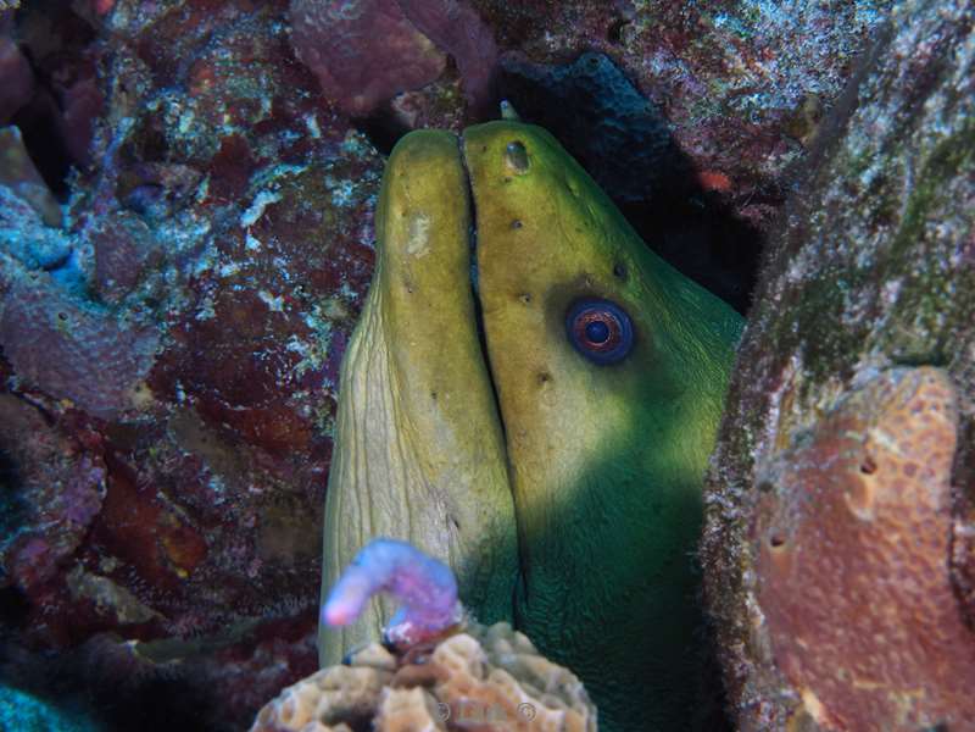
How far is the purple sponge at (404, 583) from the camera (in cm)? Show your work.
Edges: (321, 609), (464, 610)
True size ≈ 2.4 cm
Size in the image = √((464 − 321)² + (610 − 609)²) = 143 px
Focal length ≈ 1520 px
Distance from the camera = focal length × true size ÷ size in the image = 1520 × 2.4 ÷ 143 = 25.5 cm
